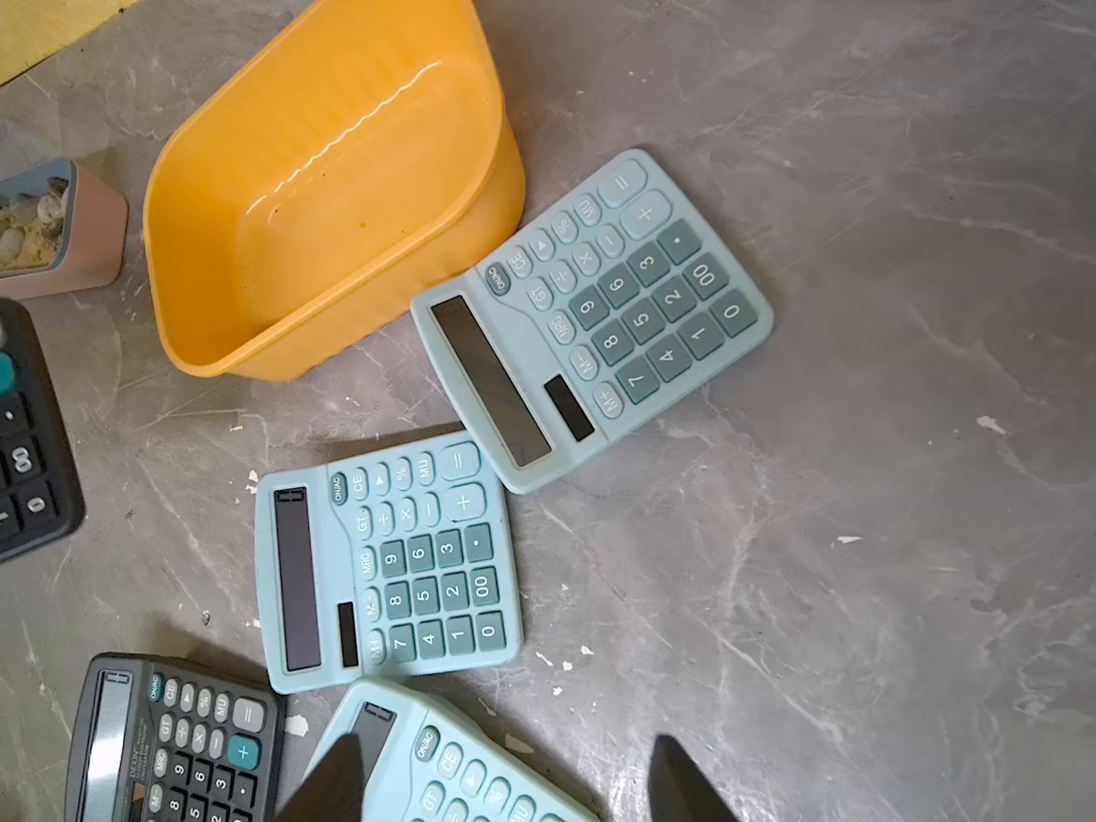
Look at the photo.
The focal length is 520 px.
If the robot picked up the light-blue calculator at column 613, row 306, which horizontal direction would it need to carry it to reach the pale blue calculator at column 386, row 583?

left

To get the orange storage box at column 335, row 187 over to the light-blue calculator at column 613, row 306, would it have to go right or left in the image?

right

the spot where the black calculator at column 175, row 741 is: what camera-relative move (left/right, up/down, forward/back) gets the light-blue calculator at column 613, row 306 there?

274 millimeters left, 248 millimeters down and 85 millimeters forward

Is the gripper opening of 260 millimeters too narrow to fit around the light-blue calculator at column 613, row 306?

nope

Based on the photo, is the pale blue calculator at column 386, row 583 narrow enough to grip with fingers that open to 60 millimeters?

nope

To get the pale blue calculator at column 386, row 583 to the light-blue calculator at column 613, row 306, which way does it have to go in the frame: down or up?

up

